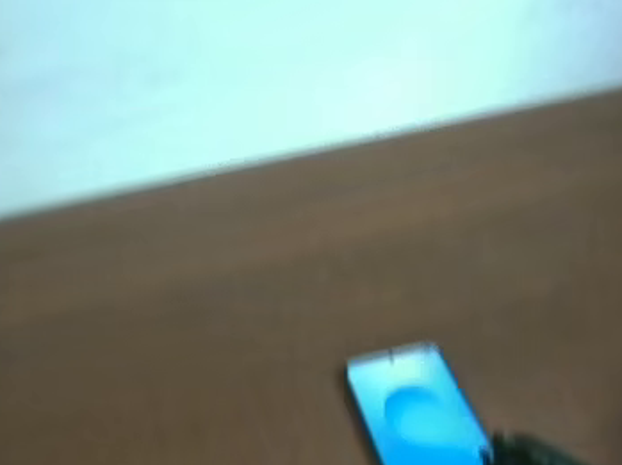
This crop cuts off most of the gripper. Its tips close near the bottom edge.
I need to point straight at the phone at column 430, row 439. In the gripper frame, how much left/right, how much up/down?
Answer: right: 13.5 centimetres, down: 21.2 centimetres
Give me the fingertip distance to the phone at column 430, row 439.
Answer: 33.8 centimetres
